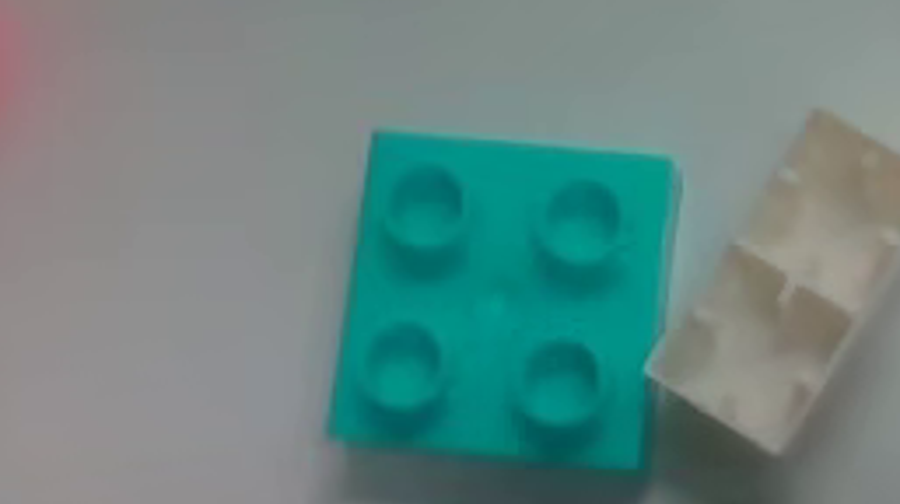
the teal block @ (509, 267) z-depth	20.7 cm
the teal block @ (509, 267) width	3.1 cm
